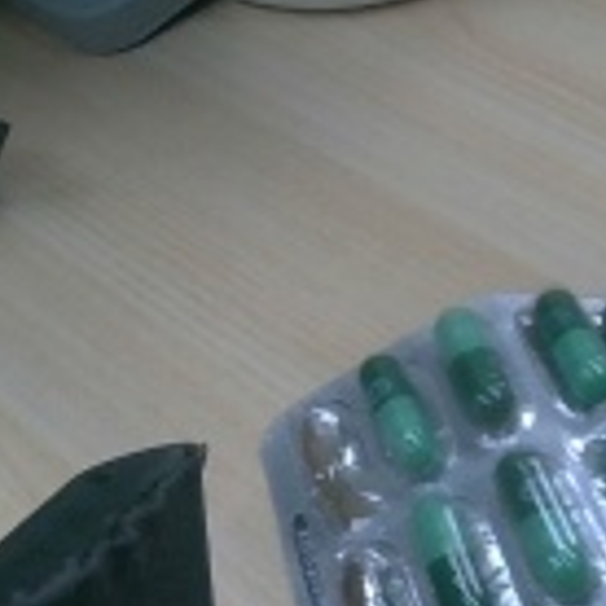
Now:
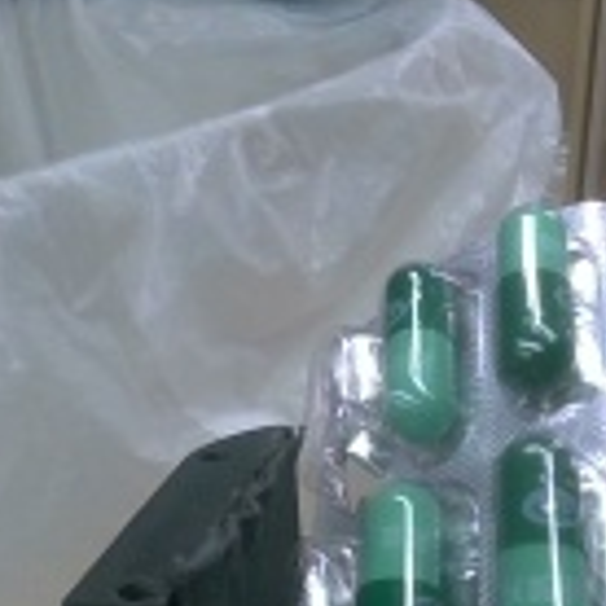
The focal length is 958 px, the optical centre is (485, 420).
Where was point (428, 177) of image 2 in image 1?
out of view
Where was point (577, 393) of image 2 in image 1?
moved
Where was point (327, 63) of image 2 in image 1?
out of view
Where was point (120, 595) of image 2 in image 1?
on the gripper
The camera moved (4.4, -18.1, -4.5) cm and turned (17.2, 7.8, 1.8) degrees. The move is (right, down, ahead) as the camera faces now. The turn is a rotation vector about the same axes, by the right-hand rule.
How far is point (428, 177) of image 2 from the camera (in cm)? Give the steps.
In image 1: out of view, so can't triangulate
Depth ≈ 19.4 cm
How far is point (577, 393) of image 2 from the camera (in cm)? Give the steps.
In image 1: it moved, so can't triangulate
Depth ≈ 9.6 cm
